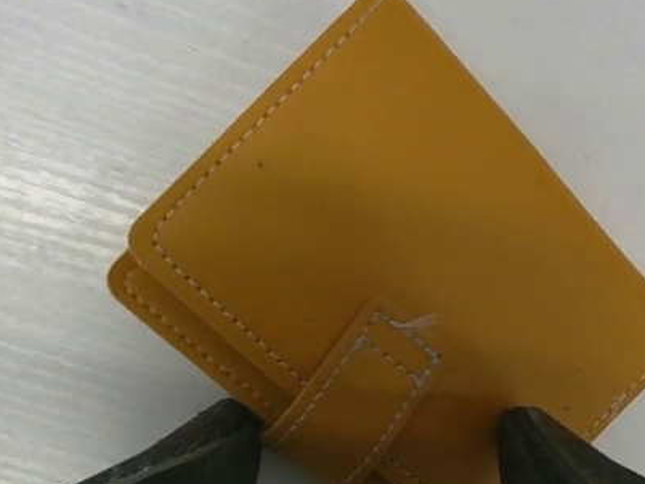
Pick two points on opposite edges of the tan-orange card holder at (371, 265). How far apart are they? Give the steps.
True span ~ 7.5 cm
Edges: (264, 435), (540, 157)
Span in the image = sqrt((540 - 264)**2 + (435 - 157)**2) = 392 px
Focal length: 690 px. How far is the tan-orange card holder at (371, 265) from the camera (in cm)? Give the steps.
Distance = focal length * true span / span in the image = 690 * 7.5 / 392 = 13.2 cm
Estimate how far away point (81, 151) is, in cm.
13.8
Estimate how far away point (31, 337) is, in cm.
13.8
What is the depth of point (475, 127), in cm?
13.0
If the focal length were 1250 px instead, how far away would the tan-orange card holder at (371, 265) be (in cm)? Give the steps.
Distance = focal length * true span / span in the image = 1250 * 7.5 / 392 = 23.9 cm
